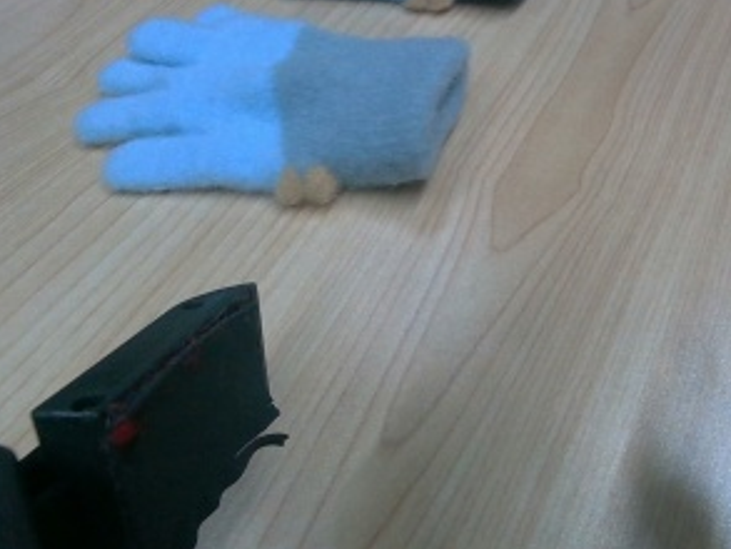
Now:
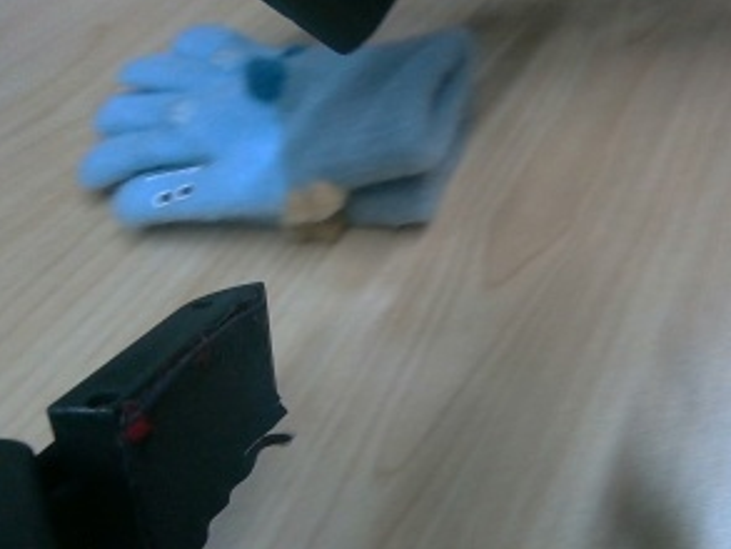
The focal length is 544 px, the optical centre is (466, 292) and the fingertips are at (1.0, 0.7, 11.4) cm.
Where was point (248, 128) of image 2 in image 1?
[247, 108]
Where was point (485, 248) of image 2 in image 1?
[490, 212]
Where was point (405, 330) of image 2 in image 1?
[409, 296]
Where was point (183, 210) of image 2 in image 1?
[175, 175]
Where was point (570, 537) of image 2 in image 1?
[590, 503]
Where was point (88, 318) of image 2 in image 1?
[73, 287]
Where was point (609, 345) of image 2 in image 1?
[623, 308]
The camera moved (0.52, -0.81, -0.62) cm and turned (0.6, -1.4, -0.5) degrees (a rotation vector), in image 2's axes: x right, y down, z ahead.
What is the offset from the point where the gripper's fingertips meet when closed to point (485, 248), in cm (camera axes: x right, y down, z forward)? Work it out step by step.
Match in image 1: (490, 212)
Lens distortion: small
With the camera's turn undone = (490, 212) rotated by (-0.6, 1.4, 0.5) degrees = (504, 218)
Parallax in y = 218 - 248 = -30 px
Pixels from centre = 218 - 292 = -74 px
Depth = (focal length * move down - pixels from centre * move ahead) / parallax = (544 * (-0.81) - (-74) * (-0.62)) / (-30) = (-440.64 - 45.88) / (-30) = -486.52 / (-30) = 16.2 cm
Right of the camera = (x - centre x) * depth / focal length = (485 - 466) * 16.2 / 544 = 0.6 cm
Down from the camera = (y - centre y) * depth / focal length = (248 - 292) * 16.2 / 544 = -1.3 cm
From the fingertips = (right, down, depth) - fingertips = (0.6, -1.3, 16.2) - (1.0, 0.7, 11.4) = (-0.4, -2.0, 4.8) cm
If I closed now, would that point be between the fingertips? no
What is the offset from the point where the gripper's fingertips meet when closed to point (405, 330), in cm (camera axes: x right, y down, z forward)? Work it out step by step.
Match in image 1: (409, 296)
Lens distortion: small
With the camera's turn undone = (409, 296) rotated by (-0.6, 1.4, 0.5) degrees = (422, 301)
Parallax in y = 301 - 330 = -29 px
Pixels from centre = 301 - 292 = 9 px
Depth = (focal length * move down - pixels from centre * move ahead) / parallax = (544 * (-0.81) - 9 * (-0.62)) / (-29) = (-440.64 - (-5.58)) / (-29) = -435.06 / (-29) = 15.0 cm
Right of the camera = (x - centre x) * depth / focal length = (405 - 466) * 15.0 / 544 = -1.7 cm
Down from the camera = (y - centre y) * depth / focal length = (330 - 292) * 15.0 / 544 = 1.0 cm
From the fingertips = (right, down, depth) - fingertips = (-1.7, 1.0, 15.0) - (1.0, 0.7, 11.4) = (-2.7, 0.3, 3.6) cm
If I closed now, would that point be between the fingertips? no
